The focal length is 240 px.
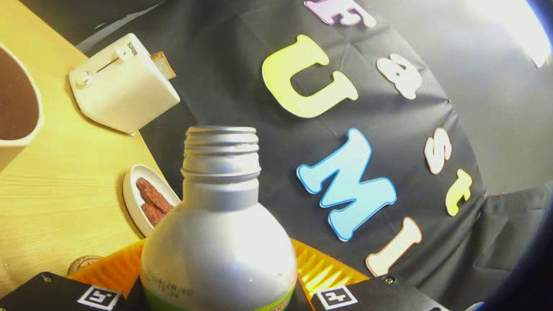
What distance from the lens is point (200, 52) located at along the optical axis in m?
0.67

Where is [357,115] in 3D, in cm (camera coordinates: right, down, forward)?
(28.9, -15.3, 77.9)

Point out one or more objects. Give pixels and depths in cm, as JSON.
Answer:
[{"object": "table", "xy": [55, 200], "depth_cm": 15.5}]

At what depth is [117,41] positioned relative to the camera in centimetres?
28.2

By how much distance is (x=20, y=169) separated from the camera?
12.2cm

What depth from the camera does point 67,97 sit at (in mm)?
269

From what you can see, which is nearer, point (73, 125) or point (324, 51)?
point (73, 125)

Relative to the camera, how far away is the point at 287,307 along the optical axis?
8.3 cm

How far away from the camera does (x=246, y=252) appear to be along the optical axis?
0.07 m

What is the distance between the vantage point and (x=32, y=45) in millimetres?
193

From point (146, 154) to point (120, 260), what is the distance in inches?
18.99

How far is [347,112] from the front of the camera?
0.77m

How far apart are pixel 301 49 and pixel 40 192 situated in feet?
2.75

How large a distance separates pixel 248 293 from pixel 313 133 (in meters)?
0.69

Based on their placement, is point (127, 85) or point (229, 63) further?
point (229, 63)

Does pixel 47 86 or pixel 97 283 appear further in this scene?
pixel 47 86

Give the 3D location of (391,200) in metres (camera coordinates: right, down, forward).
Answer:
(0.435, 0.190, 0.786)

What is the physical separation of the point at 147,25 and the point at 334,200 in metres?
0.95
